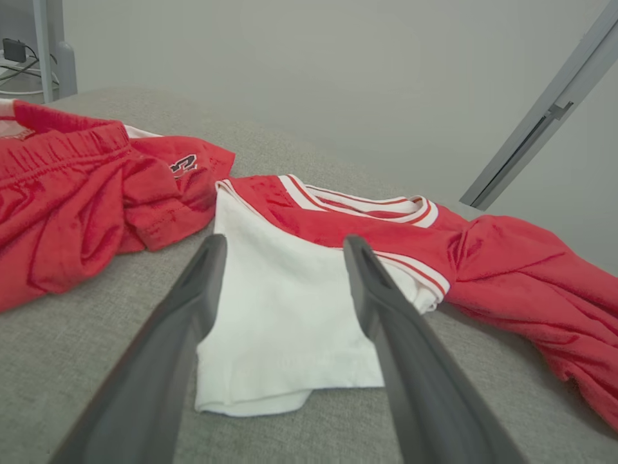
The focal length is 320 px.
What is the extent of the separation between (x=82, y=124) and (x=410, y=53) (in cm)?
56.4

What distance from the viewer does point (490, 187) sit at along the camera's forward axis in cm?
69.2

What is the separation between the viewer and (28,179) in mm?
139

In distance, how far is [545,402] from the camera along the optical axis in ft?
0.634

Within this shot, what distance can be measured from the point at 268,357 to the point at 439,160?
0.635m

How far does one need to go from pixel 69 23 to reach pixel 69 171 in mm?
821

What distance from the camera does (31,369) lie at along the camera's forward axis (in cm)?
12.4

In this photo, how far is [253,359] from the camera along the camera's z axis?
154mm

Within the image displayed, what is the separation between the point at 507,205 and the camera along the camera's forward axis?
2.341ft

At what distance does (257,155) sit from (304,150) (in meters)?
0.071

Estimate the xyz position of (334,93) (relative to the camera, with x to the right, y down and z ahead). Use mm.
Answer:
(53, -283, 638)

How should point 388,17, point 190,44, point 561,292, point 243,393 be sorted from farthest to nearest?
1. point 190,44
2. point 388,17
3. point 561,292
4. point 243,393

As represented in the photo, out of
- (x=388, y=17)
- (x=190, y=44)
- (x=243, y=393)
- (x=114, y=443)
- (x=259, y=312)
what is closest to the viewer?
(x=114, y=443)

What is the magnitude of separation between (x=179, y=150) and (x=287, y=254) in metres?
0.123

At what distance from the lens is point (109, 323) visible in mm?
147

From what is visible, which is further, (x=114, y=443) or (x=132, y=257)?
(x=132, y=257)

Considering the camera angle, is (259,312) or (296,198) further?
(296,198)

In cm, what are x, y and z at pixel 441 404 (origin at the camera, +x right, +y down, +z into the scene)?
(2.4, 3.2, 5.9)

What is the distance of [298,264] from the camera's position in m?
0.185

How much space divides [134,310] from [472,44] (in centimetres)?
65.2

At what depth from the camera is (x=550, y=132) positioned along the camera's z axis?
608mm

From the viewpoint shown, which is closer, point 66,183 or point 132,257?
point 66,183

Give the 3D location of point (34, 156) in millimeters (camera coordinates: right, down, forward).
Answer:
(-129, -36, 140)
